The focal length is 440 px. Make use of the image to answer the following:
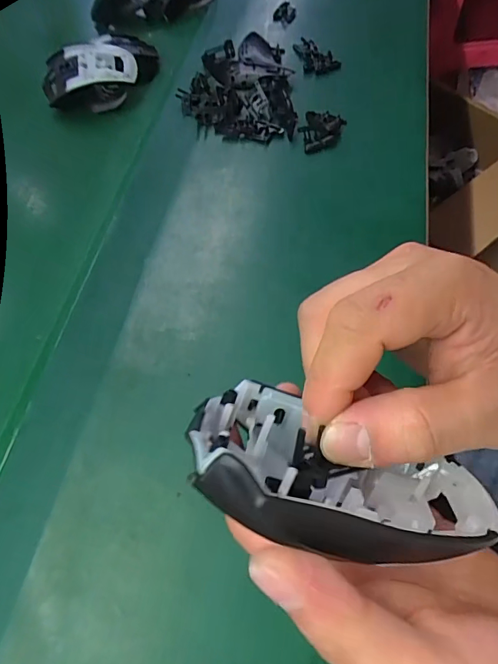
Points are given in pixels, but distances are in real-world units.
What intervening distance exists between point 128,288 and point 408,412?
0.29 meters

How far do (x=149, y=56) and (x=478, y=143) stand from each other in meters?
1.06

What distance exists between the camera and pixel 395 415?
154 millimetres

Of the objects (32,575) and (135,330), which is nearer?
(32,575)

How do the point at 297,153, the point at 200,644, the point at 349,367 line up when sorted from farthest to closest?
1. the point at 297,153
2. the point at 200,644
3. the point at 349,367

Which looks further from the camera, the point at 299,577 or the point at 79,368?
the point at 79,368

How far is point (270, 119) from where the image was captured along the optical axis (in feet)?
1.58

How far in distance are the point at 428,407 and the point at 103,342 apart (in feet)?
0.91

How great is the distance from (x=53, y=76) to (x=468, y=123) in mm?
1102

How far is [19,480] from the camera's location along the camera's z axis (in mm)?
320

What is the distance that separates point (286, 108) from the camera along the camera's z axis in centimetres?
49.0

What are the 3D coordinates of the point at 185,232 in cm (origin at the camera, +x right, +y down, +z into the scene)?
(-6.0, -9.4, 42.1)

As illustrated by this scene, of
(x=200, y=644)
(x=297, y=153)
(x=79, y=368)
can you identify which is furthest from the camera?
(x=297, y=153)

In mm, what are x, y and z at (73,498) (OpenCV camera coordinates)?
(-122, 116, 310)

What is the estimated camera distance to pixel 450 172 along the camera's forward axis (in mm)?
1185

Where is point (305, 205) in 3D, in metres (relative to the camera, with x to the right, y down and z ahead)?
(0.055, -0.123, 0.433)

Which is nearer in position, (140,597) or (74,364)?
(140,597)

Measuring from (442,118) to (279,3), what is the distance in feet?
2.48

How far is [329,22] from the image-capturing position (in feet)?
2.15

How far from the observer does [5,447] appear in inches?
13.18

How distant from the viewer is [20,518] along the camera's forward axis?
0.31 metres

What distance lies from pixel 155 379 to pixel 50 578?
14.7cm

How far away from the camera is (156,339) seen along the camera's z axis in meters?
0.37
